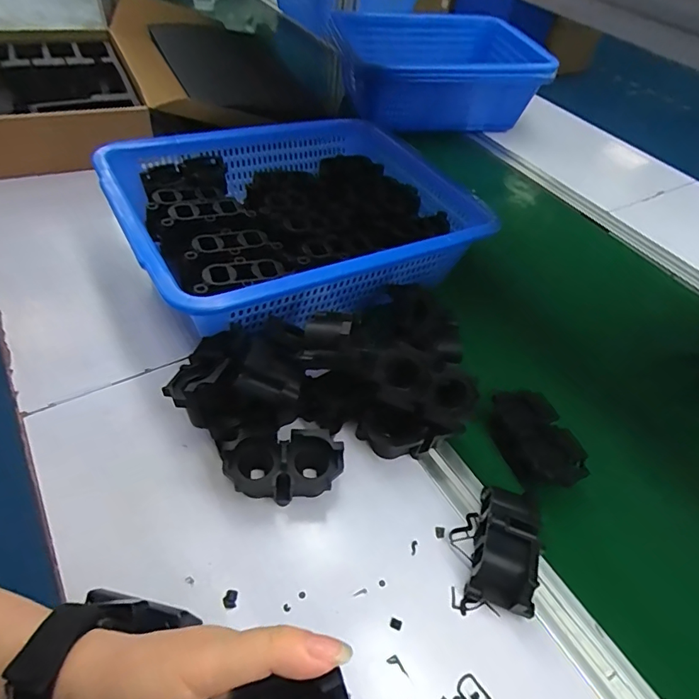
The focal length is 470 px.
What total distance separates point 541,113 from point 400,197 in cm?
53.5

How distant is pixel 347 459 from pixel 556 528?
0.52m

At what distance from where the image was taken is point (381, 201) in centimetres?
57.8

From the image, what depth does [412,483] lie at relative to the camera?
436 mm

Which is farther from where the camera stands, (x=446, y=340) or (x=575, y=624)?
(x=446, y=340)

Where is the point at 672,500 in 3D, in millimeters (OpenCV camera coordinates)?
(467, 218, 681)

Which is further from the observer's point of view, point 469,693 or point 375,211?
point 375,211

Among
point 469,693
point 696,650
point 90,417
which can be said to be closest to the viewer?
point 469,693

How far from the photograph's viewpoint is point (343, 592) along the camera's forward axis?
370 millimetres

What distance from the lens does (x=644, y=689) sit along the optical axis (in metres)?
0.35

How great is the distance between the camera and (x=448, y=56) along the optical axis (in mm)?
1069

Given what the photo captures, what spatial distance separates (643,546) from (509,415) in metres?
0.43

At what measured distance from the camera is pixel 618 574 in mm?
718

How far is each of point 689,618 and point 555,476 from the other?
0.44m

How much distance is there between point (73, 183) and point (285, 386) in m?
0.52

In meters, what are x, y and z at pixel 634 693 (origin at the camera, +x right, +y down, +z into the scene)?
(0.207, 0.250, 0.342)

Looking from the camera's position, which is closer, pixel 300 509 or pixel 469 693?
pixel 469 693

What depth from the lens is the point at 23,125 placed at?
588mm

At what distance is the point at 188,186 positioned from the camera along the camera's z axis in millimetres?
543

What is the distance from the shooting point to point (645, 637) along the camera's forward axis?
2.220 ft

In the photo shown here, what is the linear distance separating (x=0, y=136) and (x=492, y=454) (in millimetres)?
695

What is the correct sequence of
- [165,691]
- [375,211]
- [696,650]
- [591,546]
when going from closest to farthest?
1. [165,691]
2. [375,211]
3. [696,650]
4. [591,546]

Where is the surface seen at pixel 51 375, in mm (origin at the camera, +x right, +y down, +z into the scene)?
(-556, 48, 878)
